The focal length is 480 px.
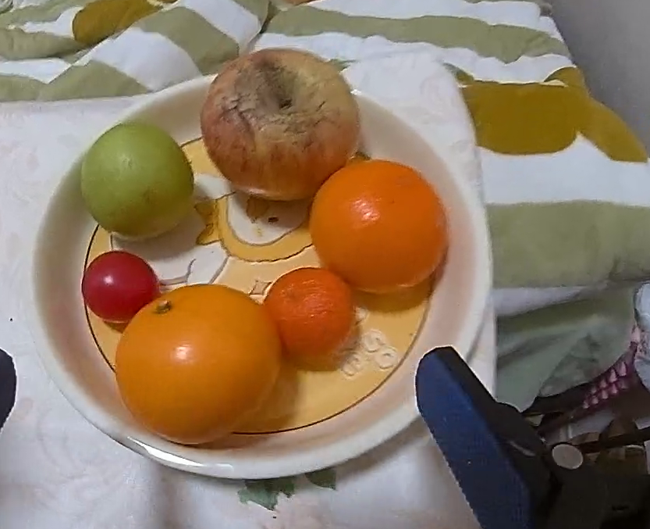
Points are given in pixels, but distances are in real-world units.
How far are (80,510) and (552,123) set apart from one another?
46.9cm

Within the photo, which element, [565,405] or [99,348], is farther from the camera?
[565,405]

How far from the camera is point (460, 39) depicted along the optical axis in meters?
0.622

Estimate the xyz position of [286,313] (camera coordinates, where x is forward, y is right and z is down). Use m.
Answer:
(0.174, -0.014, 0.018)

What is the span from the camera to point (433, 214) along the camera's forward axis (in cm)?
18.8

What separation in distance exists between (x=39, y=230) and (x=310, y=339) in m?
0.128

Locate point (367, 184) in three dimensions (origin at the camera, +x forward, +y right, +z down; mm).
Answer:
(190, 18, -32)

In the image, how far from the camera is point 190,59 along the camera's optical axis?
0.529 m

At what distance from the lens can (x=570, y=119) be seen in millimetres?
410

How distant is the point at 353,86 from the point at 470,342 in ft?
0.610

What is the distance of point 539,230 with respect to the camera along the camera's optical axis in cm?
39.7

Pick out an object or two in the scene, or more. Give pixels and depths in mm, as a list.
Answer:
- reddish apple (279, 124): 188 mm
- small mandarin (309, 313): 173 mm
- green apple (137, 180): 183 mm
- cream plate (461, 184): 210 mm
- red plum (119, 286): 179 mm

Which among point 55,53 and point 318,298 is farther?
point 55,53

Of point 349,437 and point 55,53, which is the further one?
point 55,53

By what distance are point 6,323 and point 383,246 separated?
0.591 ft

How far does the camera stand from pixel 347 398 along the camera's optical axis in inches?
7.36

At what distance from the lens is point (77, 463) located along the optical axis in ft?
0.553

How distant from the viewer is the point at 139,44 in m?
0.487
